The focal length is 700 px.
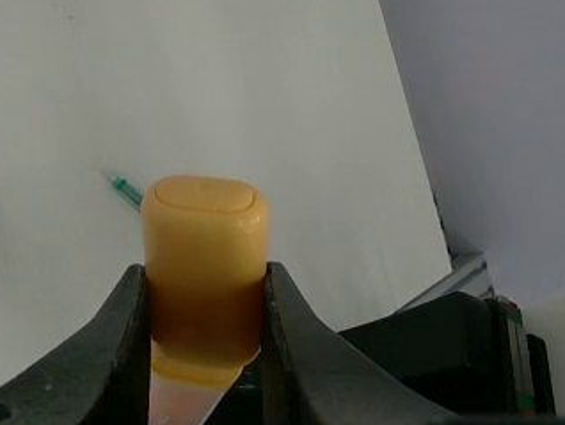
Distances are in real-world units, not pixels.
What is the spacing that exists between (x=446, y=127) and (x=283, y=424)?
747mm

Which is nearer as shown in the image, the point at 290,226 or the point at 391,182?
the point at 290,226

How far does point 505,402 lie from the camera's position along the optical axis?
0.169 meters

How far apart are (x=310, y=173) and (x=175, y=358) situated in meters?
0.485

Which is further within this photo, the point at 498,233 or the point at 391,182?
the point at 498,233

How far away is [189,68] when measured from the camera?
1.723 ft

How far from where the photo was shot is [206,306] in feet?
0.432

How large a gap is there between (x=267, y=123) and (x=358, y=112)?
134 mm

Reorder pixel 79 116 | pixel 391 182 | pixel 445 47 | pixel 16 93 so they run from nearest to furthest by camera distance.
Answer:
pixel 16 93 < pixel 79 116 < pixel 391 182 < pixel 445 47

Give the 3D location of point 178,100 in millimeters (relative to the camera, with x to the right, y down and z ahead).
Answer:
(-78, -83, 513)

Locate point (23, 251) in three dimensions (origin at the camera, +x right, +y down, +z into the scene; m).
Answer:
(-0.155, 0.024, 0.406)

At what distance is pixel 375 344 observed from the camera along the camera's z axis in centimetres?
18.8

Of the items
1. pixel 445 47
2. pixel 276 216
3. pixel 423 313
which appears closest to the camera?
pixel 423 313

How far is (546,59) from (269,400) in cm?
68.9

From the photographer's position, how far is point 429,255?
0.749 m

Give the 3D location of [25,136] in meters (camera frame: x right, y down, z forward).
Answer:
(-0.158, -0.047, 0.416)

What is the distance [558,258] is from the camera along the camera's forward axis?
30.49 inches

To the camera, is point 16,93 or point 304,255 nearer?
point 16,93

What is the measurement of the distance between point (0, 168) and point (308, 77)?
0.317 meters

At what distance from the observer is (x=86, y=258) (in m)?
0.438

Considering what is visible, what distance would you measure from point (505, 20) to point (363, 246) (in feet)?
0.932

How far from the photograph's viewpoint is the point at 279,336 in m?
0.104

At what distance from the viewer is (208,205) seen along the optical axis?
4.90 inches
